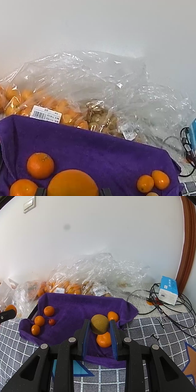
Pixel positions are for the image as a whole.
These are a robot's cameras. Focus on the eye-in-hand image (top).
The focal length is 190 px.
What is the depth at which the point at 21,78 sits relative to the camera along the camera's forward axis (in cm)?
34.0

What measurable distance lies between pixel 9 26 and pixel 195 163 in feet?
1.831

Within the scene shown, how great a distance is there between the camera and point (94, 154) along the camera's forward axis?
0.340 m

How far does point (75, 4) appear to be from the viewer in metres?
0.354

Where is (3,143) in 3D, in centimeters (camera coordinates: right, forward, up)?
(-13.8, 24.9, -6.2)

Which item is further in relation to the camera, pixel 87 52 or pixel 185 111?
pixel 185 111

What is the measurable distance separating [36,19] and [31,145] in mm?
249

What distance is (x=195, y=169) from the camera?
0.444 metres

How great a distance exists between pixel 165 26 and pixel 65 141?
1.149 ft

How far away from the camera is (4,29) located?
1.119ft

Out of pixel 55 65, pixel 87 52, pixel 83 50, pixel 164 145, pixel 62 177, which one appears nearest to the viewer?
pixel 62 177

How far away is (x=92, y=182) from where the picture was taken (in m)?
0.109

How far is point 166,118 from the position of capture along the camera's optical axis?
466mm

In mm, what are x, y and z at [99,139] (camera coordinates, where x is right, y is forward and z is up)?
(4, 345, -76)

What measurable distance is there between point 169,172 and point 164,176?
28mm

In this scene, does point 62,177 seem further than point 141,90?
No

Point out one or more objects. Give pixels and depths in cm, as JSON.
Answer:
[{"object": "purple towel", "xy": [107, 153], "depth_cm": 35.0}]

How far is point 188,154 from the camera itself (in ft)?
1.565
